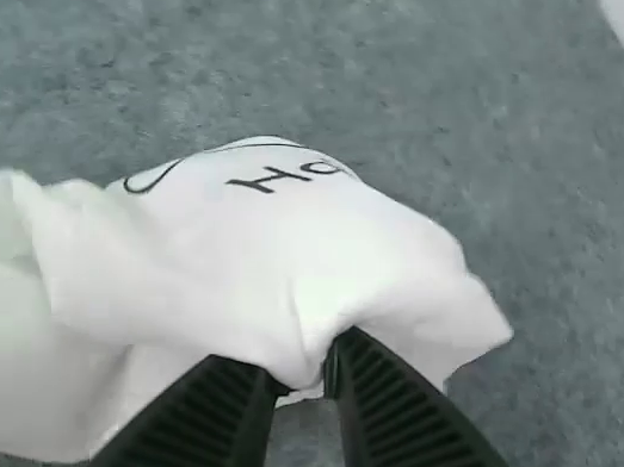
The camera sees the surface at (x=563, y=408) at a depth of 28.5 cm.
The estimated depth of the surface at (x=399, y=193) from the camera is 27.9 cm.
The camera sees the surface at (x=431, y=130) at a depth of 28.7 cm.
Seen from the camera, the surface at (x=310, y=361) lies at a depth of 11.9 cm.
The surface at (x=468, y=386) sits 27.5 cm from the camera.
